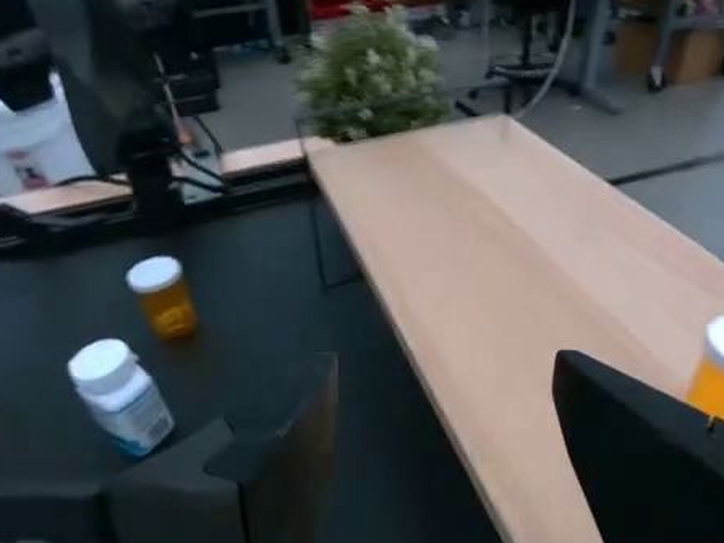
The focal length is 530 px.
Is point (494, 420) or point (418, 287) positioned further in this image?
point (418, 287)

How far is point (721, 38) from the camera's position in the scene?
2946 mm

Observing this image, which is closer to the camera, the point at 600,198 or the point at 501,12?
the point at 600,198

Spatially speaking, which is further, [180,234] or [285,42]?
[285,42]

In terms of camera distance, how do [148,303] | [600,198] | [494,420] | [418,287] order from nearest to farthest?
[494,420]
[418,287]
[600,198]
[148,303]

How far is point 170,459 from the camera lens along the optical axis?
6.3 centimetres

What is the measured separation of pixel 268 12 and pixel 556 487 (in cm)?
414.2

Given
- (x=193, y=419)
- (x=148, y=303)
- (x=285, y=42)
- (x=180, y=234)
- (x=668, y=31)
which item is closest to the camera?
(x=193, y=419)

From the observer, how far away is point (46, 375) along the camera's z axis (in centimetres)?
48.2

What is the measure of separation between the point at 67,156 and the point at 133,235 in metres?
1.837

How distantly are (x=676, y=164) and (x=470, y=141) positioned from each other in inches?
90.96

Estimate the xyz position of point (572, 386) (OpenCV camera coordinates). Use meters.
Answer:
(0.038, 0.021, 0.093)

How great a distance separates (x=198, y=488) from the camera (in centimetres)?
5.6

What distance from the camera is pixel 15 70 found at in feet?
0.802

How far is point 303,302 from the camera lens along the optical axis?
0.528m

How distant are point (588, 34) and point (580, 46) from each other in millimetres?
106

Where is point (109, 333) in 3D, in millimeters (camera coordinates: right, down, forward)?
(-243, 60, 520)

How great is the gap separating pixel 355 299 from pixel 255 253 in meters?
0.147

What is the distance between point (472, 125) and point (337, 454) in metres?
0.308

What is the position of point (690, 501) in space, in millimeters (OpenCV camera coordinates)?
(40, 28, 61)

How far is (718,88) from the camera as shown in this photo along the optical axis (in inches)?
115.37

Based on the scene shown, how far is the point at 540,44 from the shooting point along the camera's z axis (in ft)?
10.853

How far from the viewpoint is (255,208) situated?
2.237 feet
